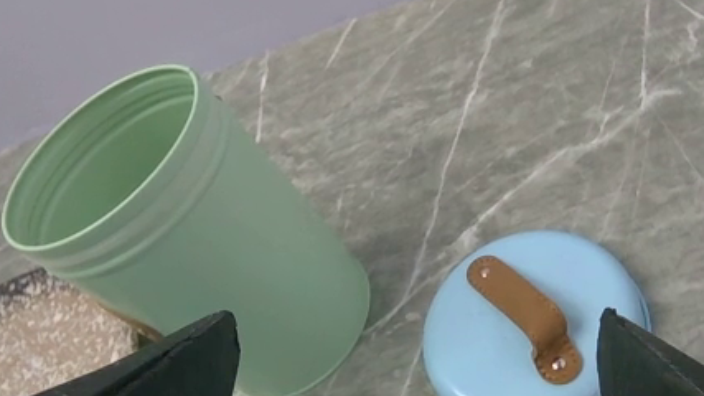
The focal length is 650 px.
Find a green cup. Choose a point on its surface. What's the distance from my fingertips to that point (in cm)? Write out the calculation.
Where the fingertips would meet: pixel (413, 329), depth ~ 14.9 cm
Green cup: pixel (147, 202), depth ~ 25.3 cm
Forward = object depth - fingertip depth = 25.3 - 14.9 = 10.4 cm
Right of the fingertips ~ -10.8 cm
Down from the fingertips ~ -3.7 cm
Straight-line distance = sqrt(forward**2 + right**2 + down**2) = sqrt(10.4**2 + (-10.8)**2 + (-3.7)**2) = 15.4 cm
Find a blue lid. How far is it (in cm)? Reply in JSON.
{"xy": [487, 383], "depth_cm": 29.3}
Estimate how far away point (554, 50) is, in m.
0.440
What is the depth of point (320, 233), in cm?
34.4
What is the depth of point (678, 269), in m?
0.312
